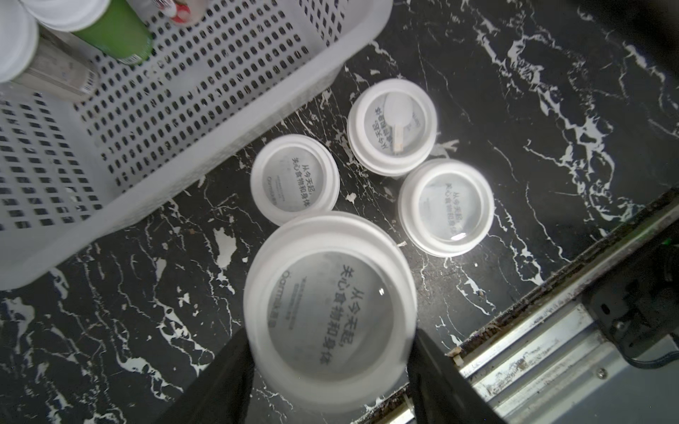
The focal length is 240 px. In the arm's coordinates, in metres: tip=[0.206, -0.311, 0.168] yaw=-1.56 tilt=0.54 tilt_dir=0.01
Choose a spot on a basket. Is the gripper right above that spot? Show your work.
Basket: pixel (97, 159)
Going straight down, the gripper lands at: (332, 341)
Gap right in the image: about -0.250 m
Gap up in the image: about 0.111 m
Image right, in the arm's axes = (cos(yaw), sin(yaw)) = (cos(-1.56), sin(-1.56)) = (0.011, -1.000)
Image up, in the arm's axes = (-sin(yaw), cos(yaw)) = (1.000, 0.011)
Move = gap right * image right + gap up * image up = -0.250 * (0.011, -1.000) + 0.111 * (1.000, 0.011) = (0.108, 0.251) m
Goal = tip + move = (0.206, -0.311) + (0.108, 0.251) = (0.314, -0.060) m
Length of the move = sqrt(0.108^2 + 0.251^2) = 0.273 m
Lined up (within 0.02 m)? 0.273 >= 0.02, so no
